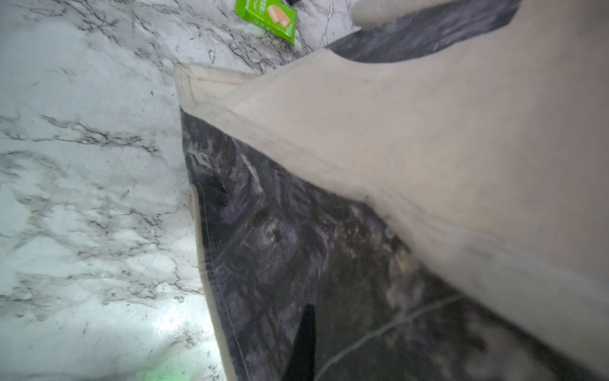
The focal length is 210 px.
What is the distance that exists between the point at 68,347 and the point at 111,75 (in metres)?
0.25

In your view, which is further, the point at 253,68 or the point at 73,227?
the point at 253,68

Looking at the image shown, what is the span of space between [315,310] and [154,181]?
23.3 cm

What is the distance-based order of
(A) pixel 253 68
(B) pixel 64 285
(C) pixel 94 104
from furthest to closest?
1. (A) pixel 253 68
2. (C) pixel 94 104
3. (B) pixel 64 285

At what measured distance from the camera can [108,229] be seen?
215 millimetres

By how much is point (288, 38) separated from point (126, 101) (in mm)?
210

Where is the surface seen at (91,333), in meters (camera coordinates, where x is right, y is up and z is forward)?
(-0.211, -0.126, 0.204)

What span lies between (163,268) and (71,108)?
0.582 feet

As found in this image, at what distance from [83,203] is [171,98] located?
13.4 cm

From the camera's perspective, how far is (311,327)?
0.251 ft

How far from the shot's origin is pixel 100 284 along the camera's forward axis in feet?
0.69

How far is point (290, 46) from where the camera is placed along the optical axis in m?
0.30

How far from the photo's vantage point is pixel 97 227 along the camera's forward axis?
0.698ft

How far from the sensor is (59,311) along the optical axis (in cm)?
19.8

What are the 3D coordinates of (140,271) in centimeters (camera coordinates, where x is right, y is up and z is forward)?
(-17.7, -7.6, 22.1)

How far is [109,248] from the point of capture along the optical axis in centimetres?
21.4

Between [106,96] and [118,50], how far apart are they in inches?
2.05

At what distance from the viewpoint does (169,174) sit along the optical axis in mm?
238

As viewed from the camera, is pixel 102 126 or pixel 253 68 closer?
pixel 102 126

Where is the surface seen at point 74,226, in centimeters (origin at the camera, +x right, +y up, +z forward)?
(-23.0, -3.1, 20.7)

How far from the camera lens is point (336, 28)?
334 millimetres

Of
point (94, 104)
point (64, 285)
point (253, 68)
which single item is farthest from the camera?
point (253, 68)
